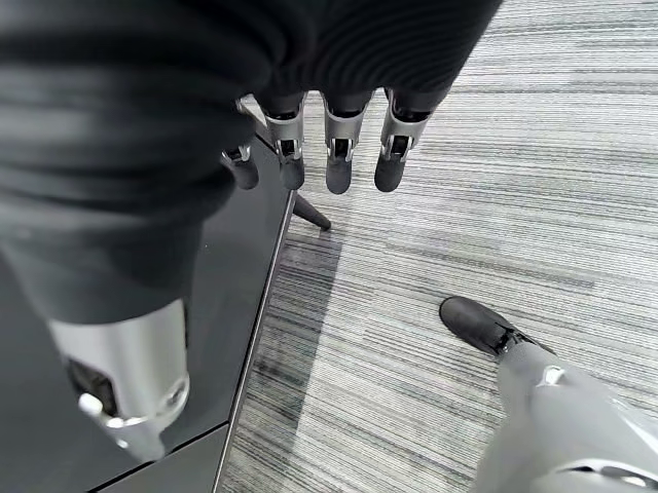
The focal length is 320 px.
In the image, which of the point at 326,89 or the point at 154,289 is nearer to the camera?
the point at 154,289

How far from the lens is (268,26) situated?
6.2 cm

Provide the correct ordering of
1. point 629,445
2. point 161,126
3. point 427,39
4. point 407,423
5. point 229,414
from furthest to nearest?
point 407,423
point 229,414
point 629,445
point 427,39
point 161,126

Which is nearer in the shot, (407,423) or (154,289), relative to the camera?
(154,289)

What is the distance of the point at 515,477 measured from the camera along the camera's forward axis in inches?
7.88

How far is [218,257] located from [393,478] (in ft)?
1.584

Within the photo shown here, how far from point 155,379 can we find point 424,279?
0.559m

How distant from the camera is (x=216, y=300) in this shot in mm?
366

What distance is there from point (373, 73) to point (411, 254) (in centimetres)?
54.2

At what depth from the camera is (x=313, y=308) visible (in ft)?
2.173

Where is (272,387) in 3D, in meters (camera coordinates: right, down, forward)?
(-0.084, 0.260, 0.671)

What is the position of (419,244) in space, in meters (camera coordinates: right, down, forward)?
(0.194, -0.031, 0.594)

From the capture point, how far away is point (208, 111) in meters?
0.060

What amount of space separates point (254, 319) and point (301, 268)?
263mm

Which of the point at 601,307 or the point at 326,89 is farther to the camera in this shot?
the point at 601,307

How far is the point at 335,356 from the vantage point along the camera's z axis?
2.052 ft

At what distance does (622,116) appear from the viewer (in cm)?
50.1

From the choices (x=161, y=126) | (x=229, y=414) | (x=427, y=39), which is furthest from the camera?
(x=229, y=414)

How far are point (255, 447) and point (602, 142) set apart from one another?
82.0 cm

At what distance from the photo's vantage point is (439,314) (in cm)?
56.0

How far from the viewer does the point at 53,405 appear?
0.787 feet

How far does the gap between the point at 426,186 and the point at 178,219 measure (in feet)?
1.990

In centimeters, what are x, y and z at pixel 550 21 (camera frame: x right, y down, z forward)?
(41.0, -41.9, 55.9)
